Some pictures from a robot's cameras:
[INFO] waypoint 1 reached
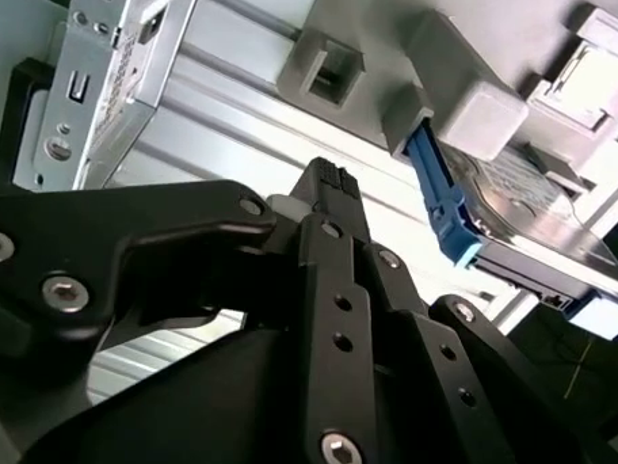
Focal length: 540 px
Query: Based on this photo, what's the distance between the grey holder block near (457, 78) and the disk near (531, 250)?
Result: 84 mm
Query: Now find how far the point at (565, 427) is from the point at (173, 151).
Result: 336 mm
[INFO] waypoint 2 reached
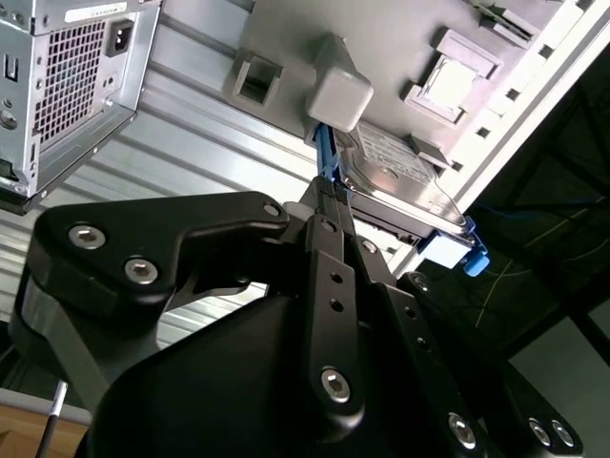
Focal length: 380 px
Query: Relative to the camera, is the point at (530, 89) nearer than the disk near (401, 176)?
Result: No
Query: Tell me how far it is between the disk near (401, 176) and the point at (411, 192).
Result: 21 mm
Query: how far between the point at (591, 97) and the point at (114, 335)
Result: 1479 mm
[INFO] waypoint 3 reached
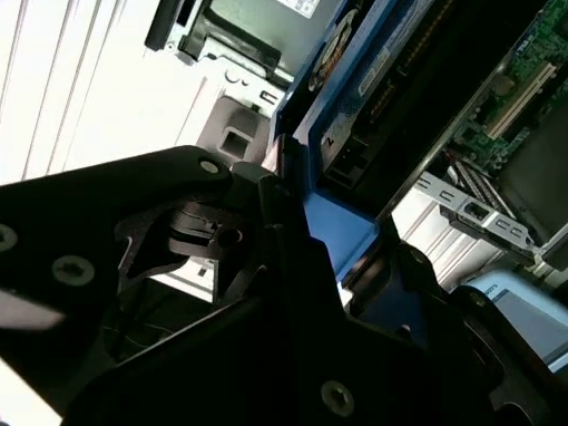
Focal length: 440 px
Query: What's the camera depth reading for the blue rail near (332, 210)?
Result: 130 mm
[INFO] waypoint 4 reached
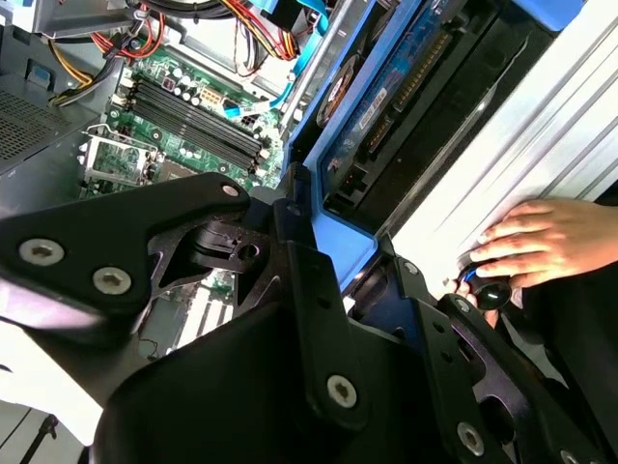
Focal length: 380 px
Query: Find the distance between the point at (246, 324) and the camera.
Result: 77 mm
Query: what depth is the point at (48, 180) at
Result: 341 mm
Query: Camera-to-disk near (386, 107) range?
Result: 124 mm
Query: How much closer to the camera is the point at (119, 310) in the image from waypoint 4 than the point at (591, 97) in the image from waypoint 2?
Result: 1086 mm
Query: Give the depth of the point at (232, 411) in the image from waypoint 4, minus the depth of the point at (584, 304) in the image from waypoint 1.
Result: -191 mm
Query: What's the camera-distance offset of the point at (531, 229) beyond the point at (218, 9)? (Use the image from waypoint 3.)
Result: 108 mm
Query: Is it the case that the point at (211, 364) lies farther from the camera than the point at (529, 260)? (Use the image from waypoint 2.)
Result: No
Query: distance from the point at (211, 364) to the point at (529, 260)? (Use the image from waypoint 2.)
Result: 1661 mm
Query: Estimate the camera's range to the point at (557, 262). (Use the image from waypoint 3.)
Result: 349 mm
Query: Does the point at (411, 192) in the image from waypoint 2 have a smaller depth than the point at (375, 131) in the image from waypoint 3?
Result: No
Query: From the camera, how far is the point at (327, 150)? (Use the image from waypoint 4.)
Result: 157 mm
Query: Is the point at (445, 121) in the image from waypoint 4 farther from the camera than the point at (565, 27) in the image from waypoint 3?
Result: No
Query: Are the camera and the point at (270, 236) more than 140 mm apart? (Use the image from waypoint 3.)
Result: No
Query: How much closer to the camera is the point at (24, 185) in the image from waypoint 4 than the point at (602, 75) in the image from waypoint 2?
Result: 812 mm
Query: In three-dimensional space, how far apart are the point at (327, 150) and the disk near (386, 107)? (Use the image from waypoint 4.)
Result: 38 mm
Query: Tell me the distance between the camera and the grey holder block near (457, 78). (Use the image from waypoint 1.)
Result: 228 mm
